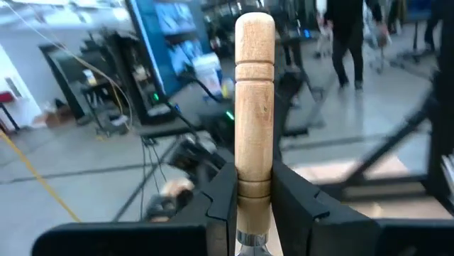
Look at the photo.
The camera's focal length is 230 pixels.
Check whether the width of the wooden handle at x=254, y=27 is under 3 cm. yes
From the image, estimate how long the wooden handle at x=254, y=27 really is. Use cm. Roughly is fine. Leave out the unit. 9
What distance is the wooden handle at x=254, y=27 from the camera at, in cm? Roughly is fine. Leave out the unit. 9
